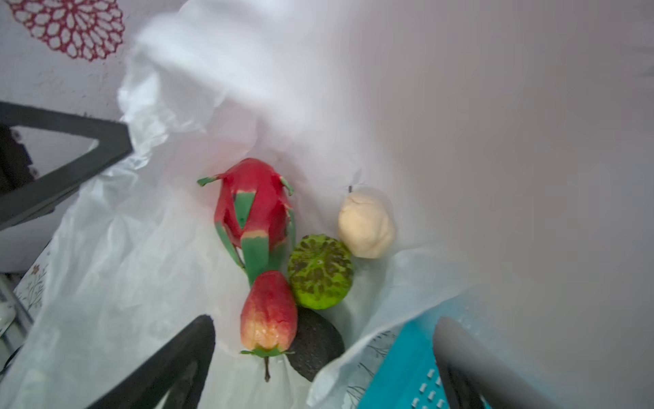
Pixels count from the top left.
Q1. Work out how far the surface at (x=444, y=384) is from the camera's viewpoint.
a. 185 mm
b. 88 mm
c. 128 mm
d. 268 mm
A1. b

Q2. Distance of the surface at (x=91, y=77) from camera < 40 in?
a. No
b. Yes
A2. b

